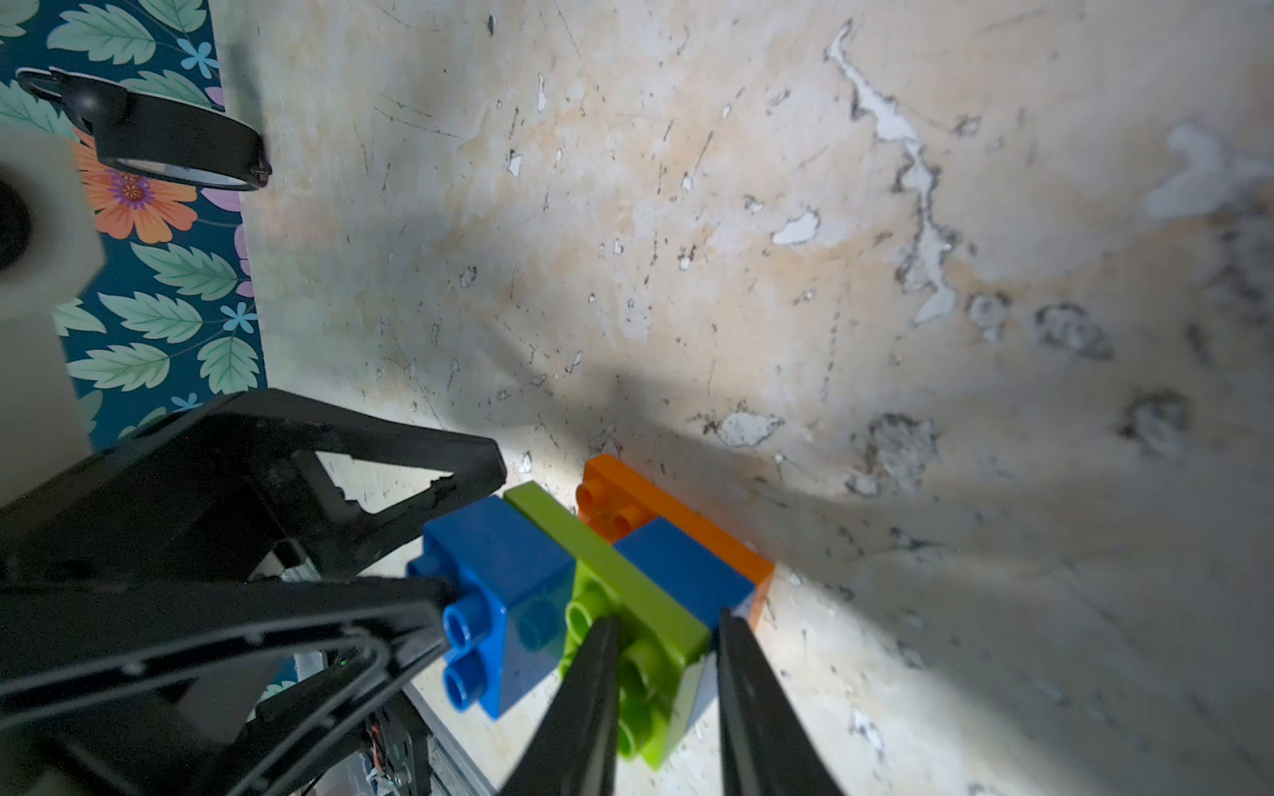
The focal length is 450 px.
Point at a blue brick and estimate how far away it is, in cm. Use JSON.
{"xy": [506, 565], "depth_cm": 9.6}
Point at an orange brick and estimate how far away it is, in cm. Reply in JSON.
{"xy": [621, 501], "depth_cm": 12.7}
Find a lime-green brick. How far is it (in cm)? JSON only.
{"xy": [665, 637], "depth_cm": 8.6}
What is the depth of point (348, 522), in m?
0.139
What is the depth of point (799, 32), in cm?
9.1
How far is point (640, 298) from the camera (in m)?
0.127
